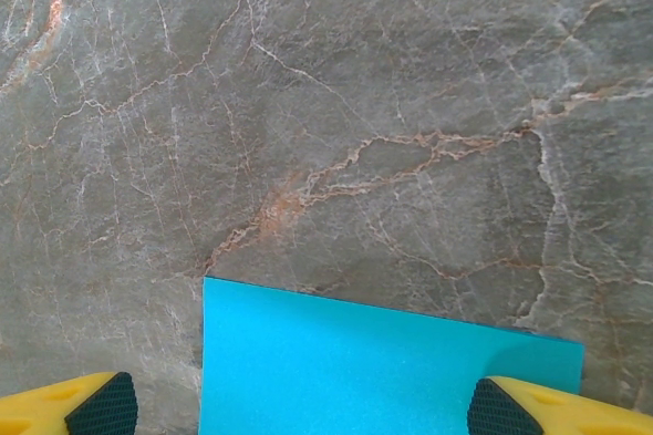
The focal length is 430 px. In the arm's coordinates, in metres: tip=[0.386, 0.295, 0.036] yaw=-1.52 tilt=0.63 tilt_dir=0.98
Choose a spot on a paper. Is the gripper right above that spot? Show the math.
Paper: pixel (334, 400)
Going straight down, the gripper lands at: (340, 365)
Offset right in the picture ~ -0.002 m
Offset up in the picture ~ -0.010 m
Picture right, in the arm's axes = (cos(yaw), sin(yaw)) = (cos(-1.52), sin(-1.52)) = (0.051, -0.999)
Picture up, in the arm's axes = (-sin(yaw), cos(yaw)) = (0.999, 0.051)
Move = offset right * picture right + offset up * picture up = -0.002 * (0.051, -0.999) + (-0.010) * (0.999, 0.051) = (-0.010, 0.001) m
New position = tip + move = (0.386, 0.295) + (-0.010, 0.001) = (0.376, 0.296) m
Distance to move = sqrt((-0.010)**2 + 0.001**2) = 0.010 m
Lined up (within 0.02 m)? 0.010 < 0.02, so yes
